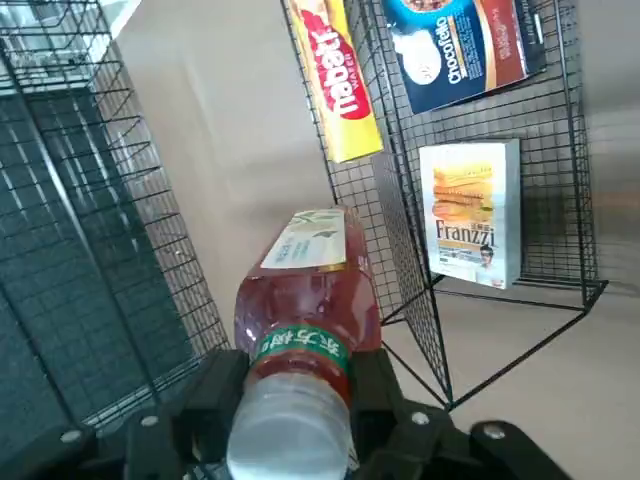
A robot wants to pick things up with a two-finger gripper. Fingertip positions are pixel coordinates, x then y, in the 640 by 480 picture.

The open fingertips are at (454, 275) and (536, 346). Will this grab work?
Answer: No

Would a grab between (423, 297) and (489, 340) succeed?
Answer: Yes

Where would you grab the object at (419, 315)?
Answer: [[401, 326], [477, 317]]

